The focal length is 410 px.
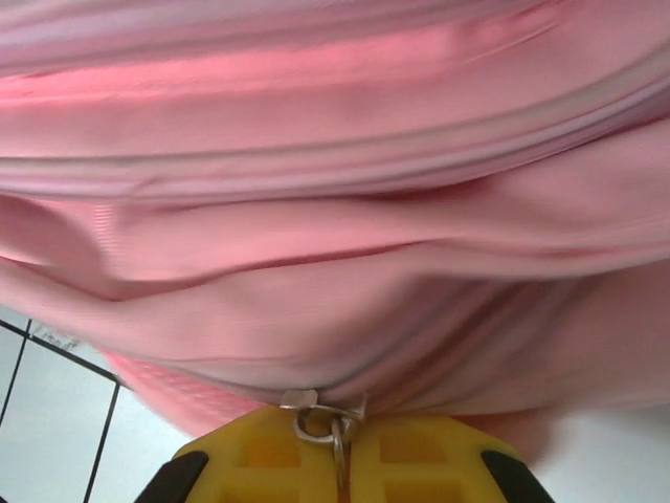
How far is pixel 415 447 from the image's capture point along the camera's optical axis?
0.233 ft

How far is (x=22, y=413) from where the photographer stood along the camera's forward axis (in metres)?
0.268

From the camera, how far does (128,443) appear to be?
0.737ft

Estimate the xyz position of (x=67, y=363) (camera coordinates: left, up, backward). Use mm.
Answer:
(169, -68, -258)

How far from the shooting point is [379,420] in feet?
0.245

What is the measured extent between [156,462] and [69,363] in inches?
3.72

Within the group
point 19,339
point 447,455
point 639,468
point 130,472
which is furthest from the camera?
point 19,339

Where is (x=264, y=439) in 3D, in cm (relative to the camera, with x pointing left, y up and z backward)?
(1.2, -3.1, -7.0)

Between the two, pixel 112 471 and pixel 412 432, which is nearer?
pixel 412 432

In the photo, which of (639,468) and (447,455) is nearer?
(447,455)

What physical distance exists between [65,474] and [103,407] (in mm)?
47

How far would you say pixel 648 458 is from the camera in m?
0.130

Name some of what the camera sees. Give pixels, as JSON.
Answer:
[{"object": "silver metal ring", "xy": [298, 422]}]

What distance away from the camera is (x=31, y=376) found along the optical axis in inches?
10.67

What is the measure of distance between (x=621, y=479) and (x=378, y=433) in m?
0.113

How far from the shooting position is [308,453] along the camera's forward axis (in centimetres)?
6.8

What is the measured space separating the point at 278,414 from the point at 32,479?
27.0 centimetres

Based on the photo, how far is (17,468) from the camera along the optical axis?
0.259 meters
